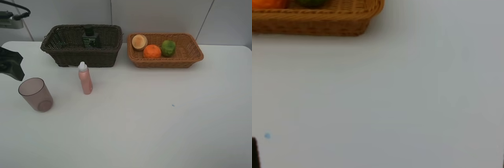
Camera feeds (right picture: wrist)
1. Test item: indicate whether the tan basket @ (304, 21) is located left or right of the gripper.
left
2. how far ahead along the gripper direction is the tan basket @ (304, 21)
Use centimeters.
~38.3 cm
